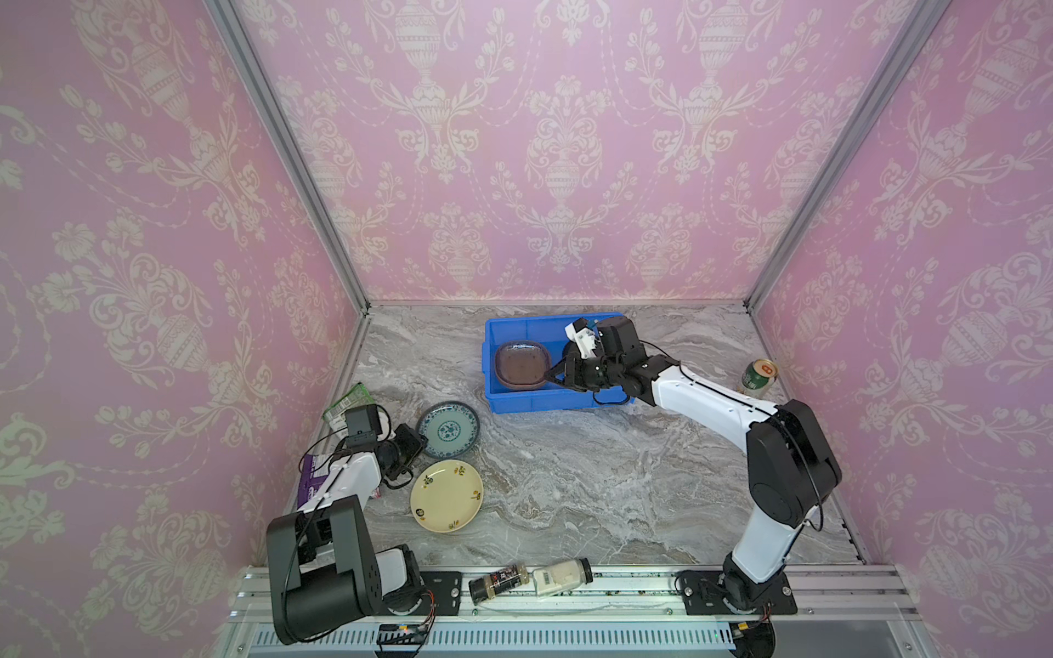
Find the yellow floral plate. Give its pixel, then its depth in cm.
(446, 495), 86.8 cm
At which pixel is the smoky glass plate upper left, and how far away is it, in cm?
(519, 365), 105.9 cm
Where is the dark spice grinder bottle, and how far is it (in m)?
(481, 589), 0.731 m
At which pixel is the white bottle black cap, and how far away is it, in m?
(563, 577), 0.746 m
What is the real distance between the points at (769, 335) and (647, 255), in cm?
44.0
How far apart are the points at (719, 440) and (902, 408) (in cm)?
33.7
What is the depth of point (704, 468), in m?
0.910
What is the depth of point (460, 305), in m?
1.237
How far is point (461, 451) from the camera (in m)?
0.931
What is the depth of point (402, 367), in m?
1.094
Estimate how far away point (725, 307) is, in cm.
123.1
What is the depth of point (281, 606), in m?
0.395
